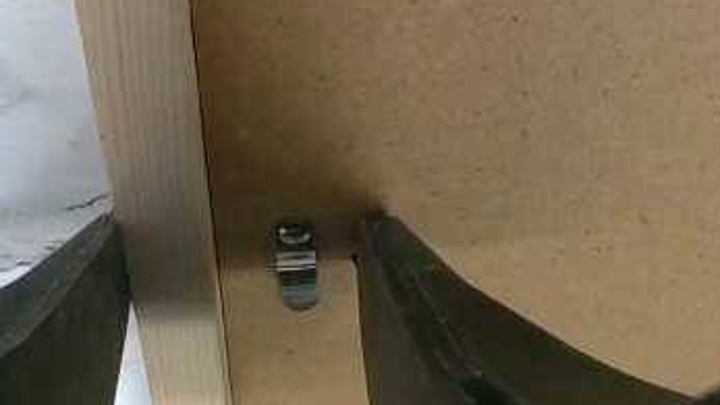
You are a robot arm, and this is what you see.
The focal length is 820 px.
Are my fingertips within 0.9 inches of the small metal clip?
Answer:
yes
